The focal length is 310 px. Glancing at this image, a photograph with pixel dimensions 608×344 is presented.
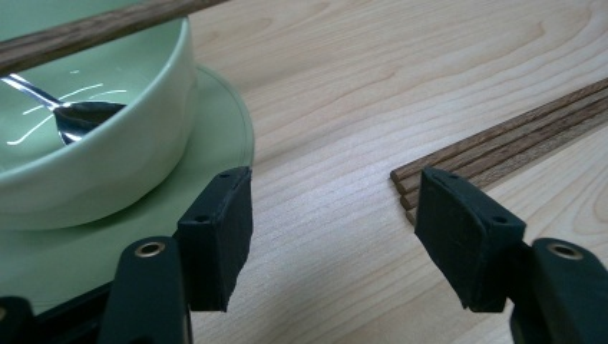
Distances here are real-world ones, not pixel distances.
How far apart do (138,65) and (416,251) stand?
16.8 centimetres

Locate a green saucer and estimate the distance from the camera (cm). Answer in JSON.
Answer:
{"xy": [215, 144], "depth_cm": 16.8}

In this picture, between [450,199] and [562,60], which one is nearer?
[450,199]

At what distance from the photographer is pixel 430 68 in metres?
0.207

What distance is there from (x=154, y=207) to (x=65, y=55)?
0.240 ft

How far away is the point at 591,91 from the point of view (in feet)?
0.622

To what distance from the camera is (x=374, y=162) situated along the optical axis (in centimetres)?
16.6

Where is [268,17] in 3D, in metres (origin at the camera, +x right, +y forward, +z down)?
(-0.027, 0.238, -0.119)

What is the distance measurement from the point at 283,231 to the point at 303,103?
8.2 centimetres

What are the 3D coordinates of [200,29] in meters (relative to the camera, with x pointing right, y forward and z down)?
(-0.078, 0.230, -0.106)

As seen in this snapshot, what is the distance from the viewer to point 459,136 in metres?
0.175

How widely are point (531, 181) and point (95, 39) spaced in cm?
20.1

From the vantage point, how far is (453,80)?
0.201 m

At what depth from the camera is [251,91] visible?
19.5 cm

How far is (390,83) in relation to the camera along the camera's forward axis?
0.199 m

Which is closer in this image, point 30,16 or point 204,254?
point 204,254

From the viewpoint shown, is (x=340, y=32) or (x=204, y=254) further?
(x=340, y=32)

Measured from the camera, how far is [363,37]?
0.737 ft
